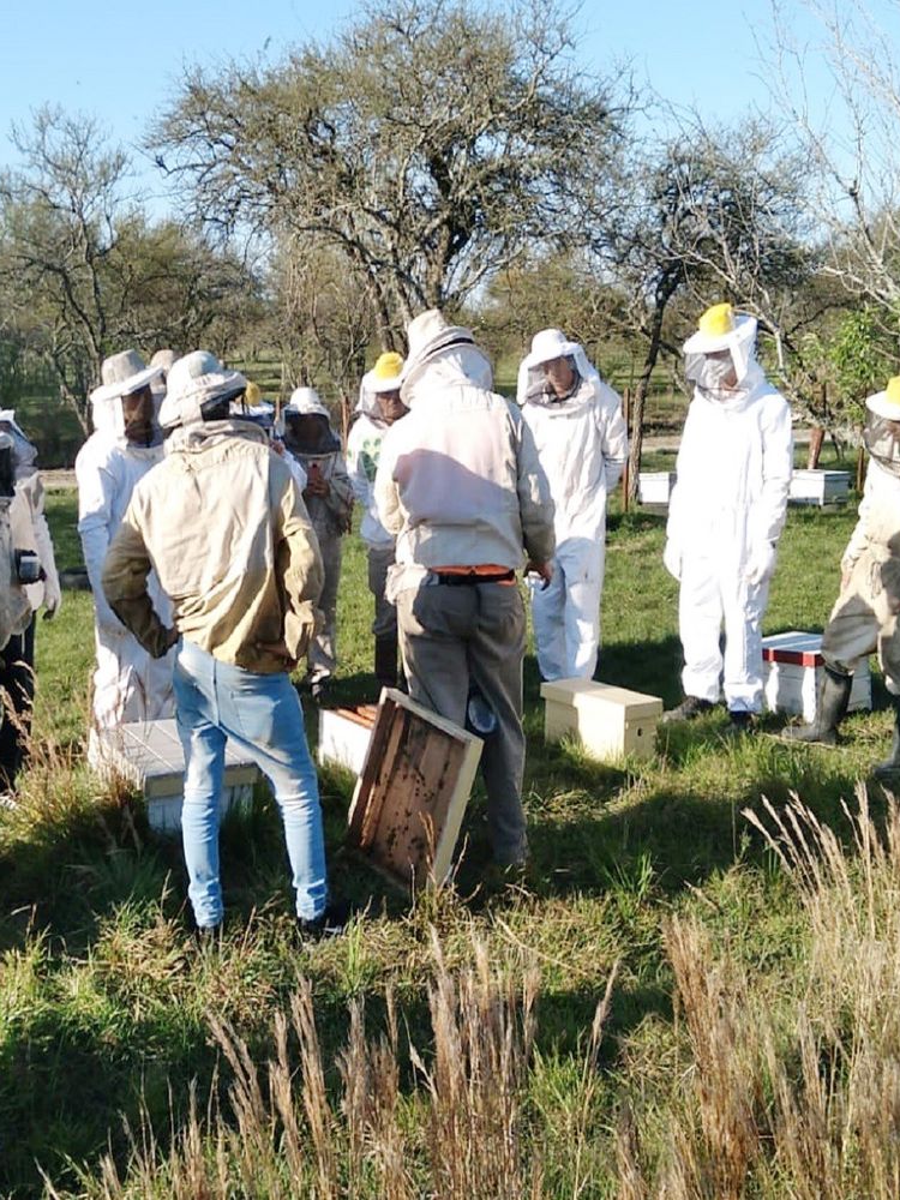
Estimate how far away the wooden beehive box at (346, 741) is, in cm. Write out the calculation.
Endpoints: (355, 706), (356, 777)
Real size: about 32.4 cm
Size in pixels = sqrt((356 - 355)^2 + (777 - 706)^2) = 71 px
Focal length: about 1240 px
Depth = focal length * real size / size in pixels = 1240 * 32.4 / 71 = 565.9 cm
